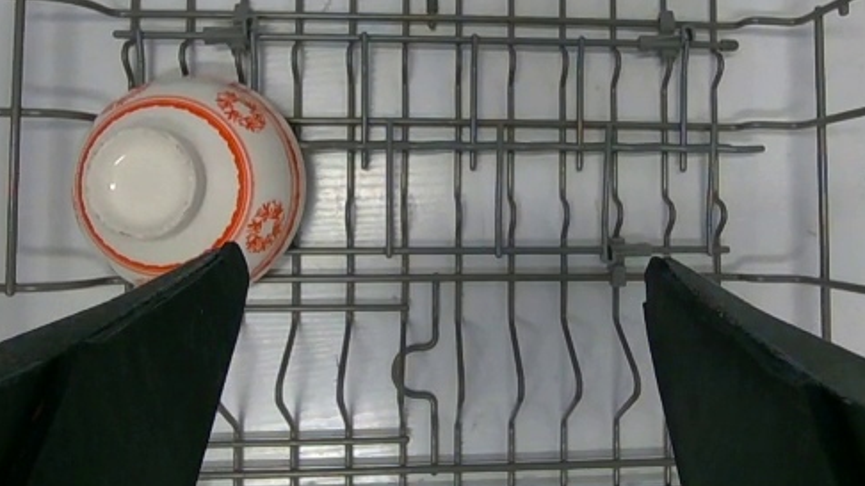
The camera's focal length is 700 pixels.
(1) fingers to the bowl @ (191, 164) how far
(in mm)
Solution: The bowl @ (191, 164) lies roughly 192 millimeters from the fingertips.
